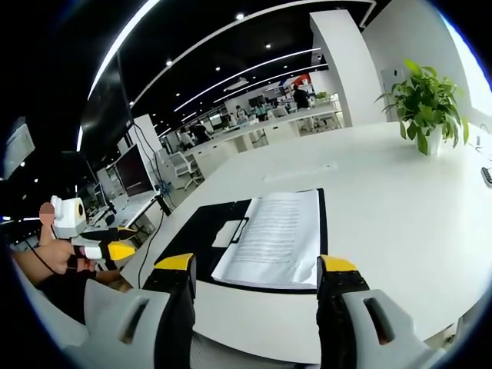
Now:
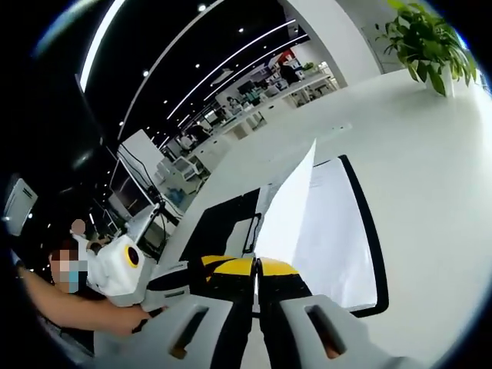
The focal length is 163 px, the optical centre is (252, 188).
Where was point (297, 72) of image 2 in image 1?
[308, 98]
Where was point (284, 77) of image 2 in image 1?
[295, 99]
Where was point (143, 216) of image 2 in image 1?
[142, 198]
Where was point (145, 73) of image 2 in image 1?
[168, 62]
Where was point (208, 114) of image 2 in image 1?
[214, 116]
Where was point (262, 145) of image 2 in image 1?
[259, 164]
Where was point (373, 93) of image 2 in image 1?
[366, 140]
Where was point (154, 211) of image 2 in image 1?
[155, 197]
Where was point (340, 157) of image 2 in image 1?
[318, 189]
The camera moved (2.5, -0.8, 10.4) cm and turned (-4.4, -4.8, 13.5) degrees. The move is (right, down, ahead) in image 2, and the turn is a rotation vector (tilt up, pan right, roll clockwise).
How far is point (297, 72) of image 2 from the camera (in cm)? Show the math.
In image 1: (308, 98)
Lens distortion: too large to triangulate
Depth by eye ≈ 346.8 cm
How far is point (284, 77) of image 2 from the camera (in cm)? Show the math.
In image 1: (295, 99)
Lens distortion: too large to triangulate
Depth by eye ≈ 362.7 cm
